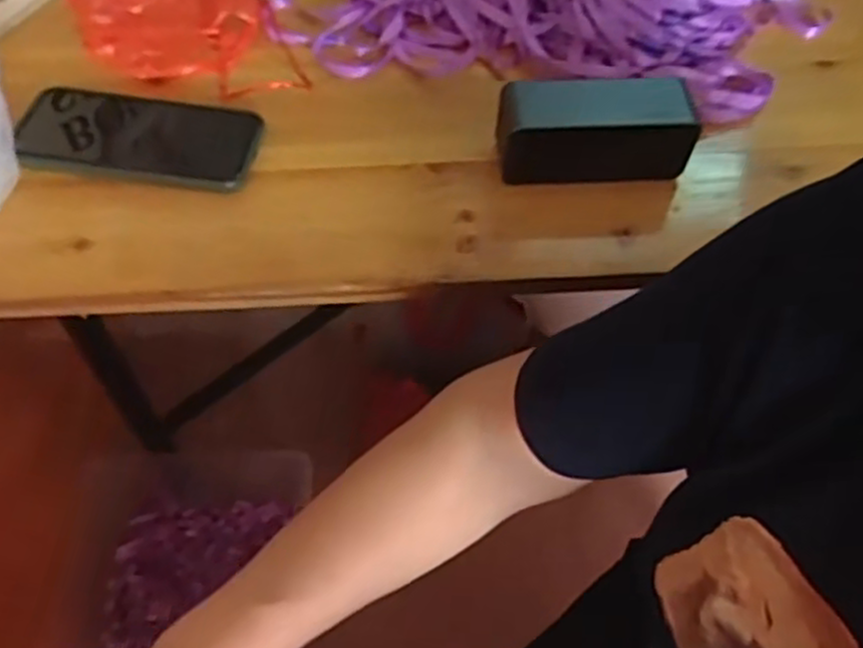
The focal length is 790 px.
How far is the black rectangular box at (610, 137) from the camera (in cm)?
54.3
